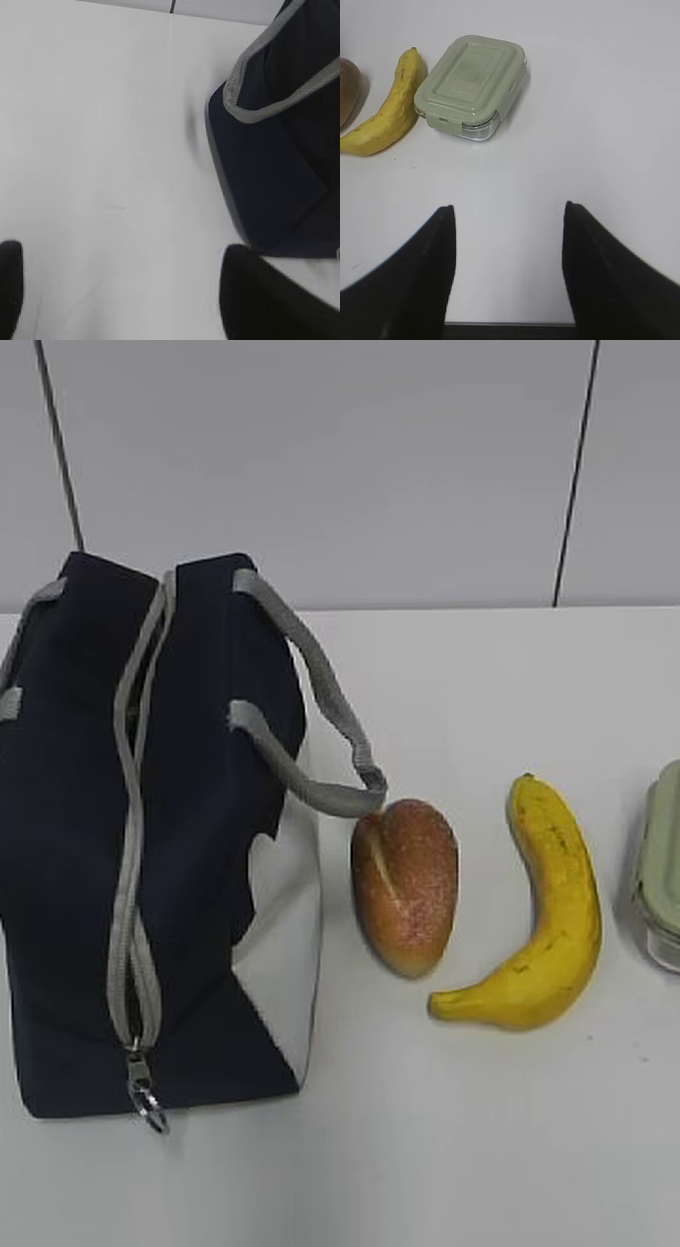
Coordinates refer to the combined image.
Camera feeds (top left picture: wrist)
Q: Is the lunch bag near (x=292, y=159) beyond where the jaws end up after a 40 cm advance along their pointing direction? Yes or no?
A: no
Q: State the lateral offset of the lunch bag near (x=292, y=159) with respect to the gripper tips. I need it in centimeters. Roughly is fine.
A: right: 15
